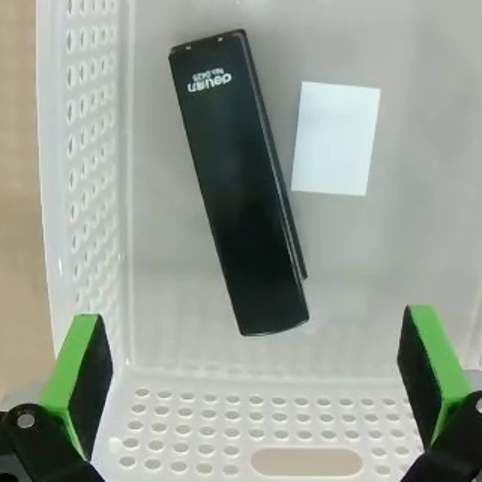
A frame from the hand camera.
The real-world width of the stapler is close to 0.030 meters.
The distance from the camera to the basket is 0.198 meters.
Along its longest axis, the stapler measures 0.116 meters.
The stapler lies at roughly 0.199 meters from the camera.
